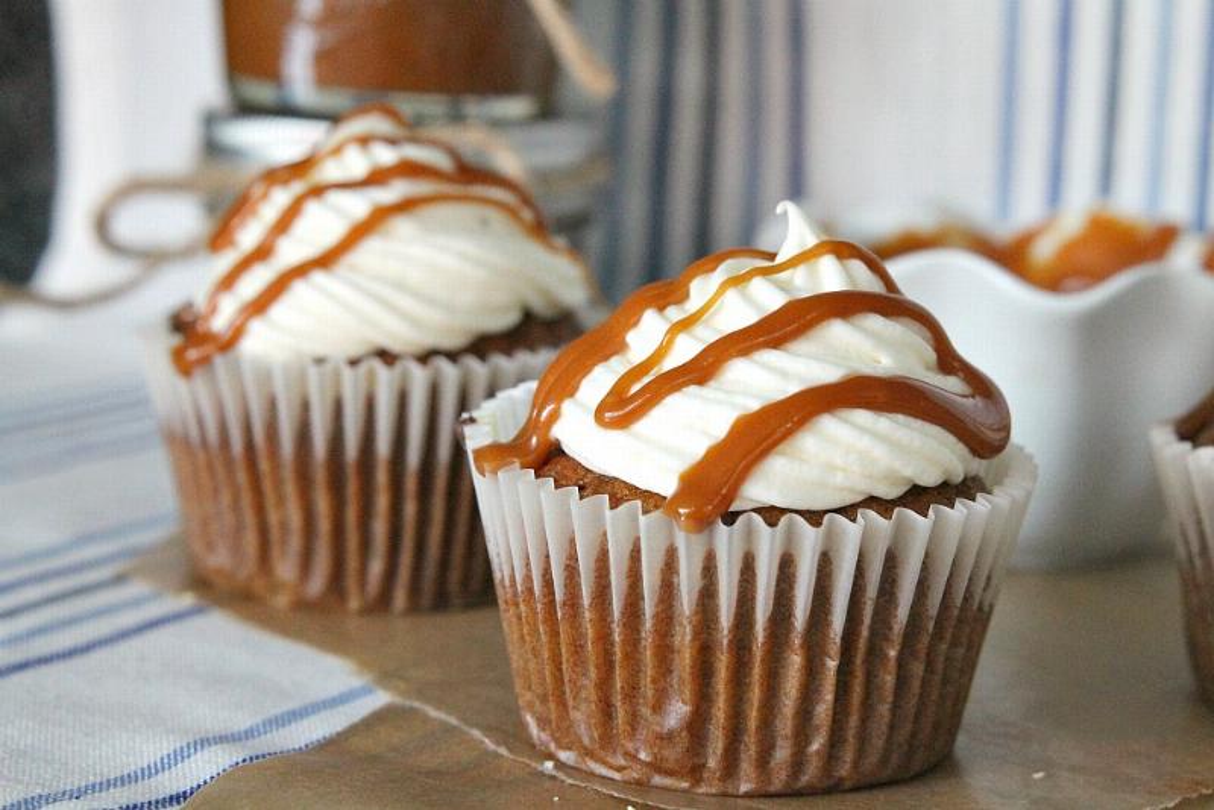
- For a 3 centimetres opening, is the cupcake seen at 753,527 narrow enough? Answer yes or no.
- no
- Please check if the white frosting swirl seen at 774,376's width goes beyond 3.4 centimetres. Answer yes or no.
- yes
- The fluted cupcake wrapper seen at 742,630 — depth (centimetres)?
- Somewhere near 29.2 centimetres.
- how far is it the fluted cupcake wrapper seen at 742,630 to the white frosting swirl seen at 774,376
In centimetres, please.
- roughly 3.1 centimetres
